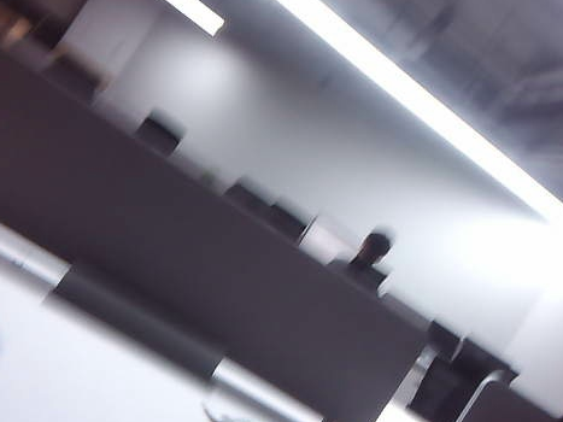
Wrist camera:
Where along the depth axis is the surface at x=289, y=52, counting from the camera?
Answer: 475.6 cm
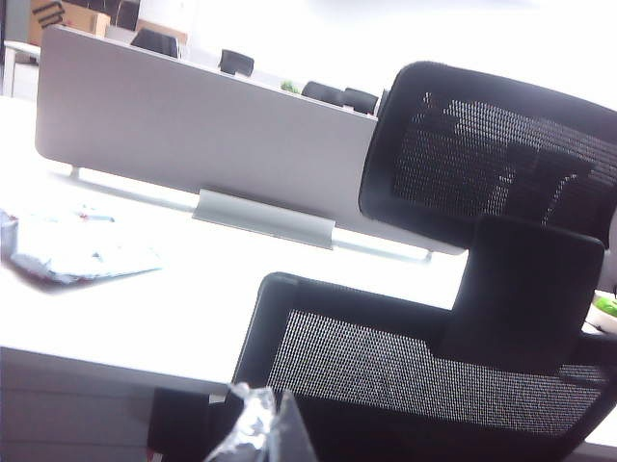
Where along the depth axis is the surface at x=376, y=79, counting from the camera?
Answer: 432.8 cm
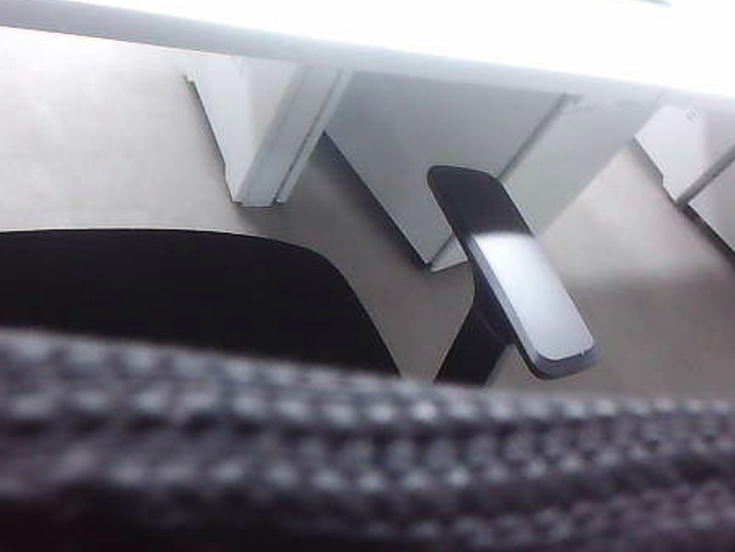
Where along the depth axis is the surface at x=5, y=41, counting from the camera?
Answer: 147.6 cm
